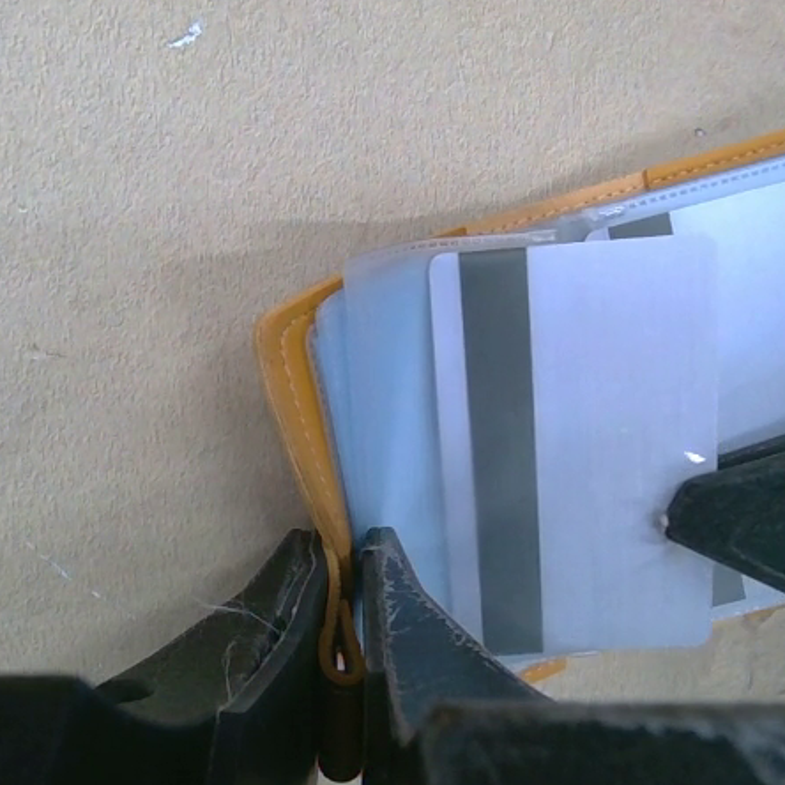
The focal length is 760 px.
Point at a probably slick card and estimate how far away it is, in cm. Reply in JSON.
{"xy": [573, 324], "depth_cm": 15.0}
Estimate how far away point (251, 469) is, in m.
0.146
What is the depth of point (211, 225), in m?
0.137
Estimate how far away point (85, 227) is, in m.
0.130
